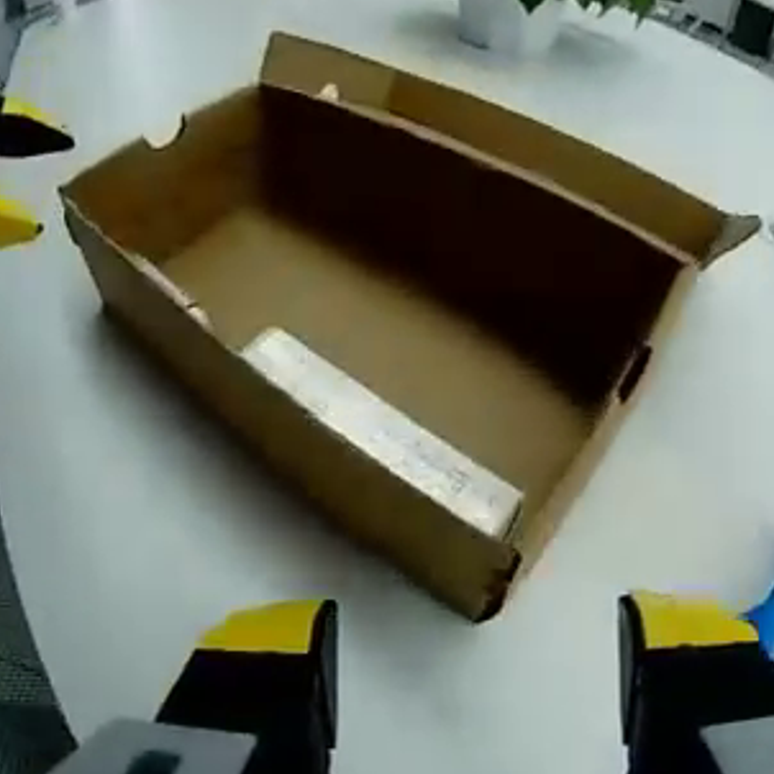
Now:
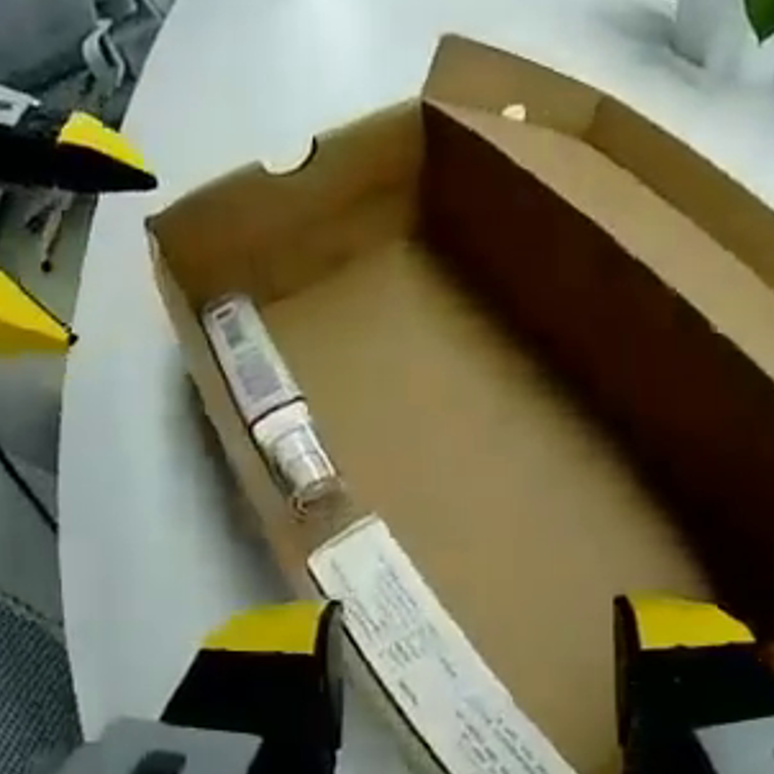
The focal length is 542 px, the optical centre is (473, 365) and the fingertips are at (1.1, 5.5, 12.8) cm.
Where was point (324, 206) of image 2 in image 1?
[195, 170]
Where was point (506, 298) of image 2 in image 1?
[343, 228]
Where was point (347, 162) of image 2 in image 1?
[209, 134]
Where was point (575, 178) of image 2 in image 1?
[389, 119]
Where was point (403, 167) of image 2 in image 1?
[252, 136]
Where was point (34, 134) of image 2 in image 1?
out of view
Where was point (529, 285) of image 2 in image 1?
[361, 205]
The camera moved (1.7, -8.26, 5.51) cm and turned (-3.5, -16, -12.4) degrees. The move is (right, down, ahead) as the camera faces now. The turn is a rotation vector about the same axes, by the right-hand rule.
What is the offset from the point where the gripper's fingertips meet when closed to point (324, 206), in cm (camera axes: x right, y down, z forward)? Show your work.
In image 1: (195, 170)
Lens distortion: too large to triangulate
Estimated depth ~ 26.0 cm
Right of the camera ~ -7.6 cm
Down from the camera ~ -8.1 cm
Offset = (right, down, depth) - fingertips = (-7.6, -8.1, 26.0) - (1.1, 5.5, 12.8) = (-8.7, -13.6, 13.2) cm
Is that point where the fingertips would close? no
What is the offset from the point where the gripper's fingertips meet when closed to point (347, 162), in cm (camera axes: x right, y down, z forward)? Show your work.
In image 1: (209, 134)
Lens distortion: too large to triangulate
Estimated depth ~ 25.0 cm
Right of the camera ~ -6.3 cm
Down from the camera ~ -10.0 cm
Offset = (right, down, depth) - fingertips = (-6.3, -10.0, 25.0) - (1.1, 5.5, 12.8) = (-7.4, -15.5, 12.2) cm
Is that point where the fingertips would close? no
